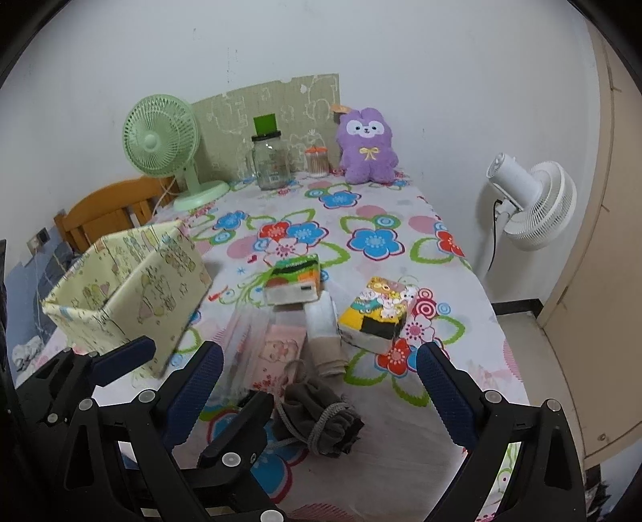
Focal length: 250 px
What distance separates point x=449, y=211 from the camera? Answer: about 27.9 inches
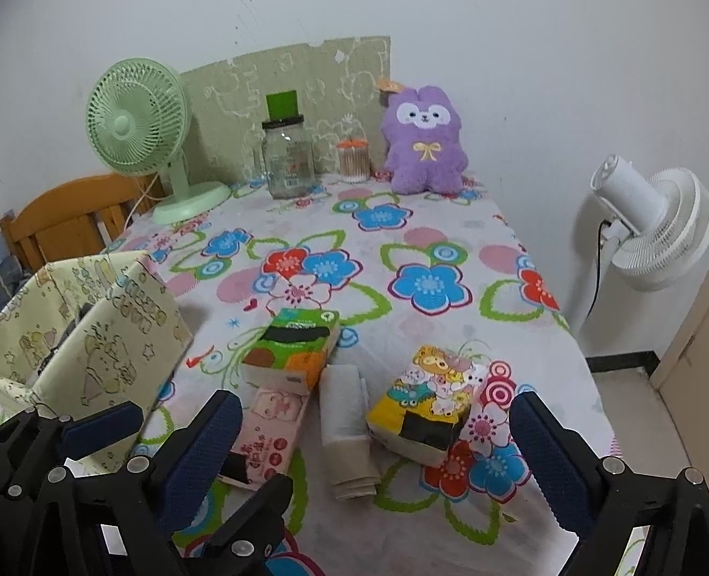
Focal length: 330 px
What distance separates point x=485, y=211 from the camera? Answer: about 17.8 inches
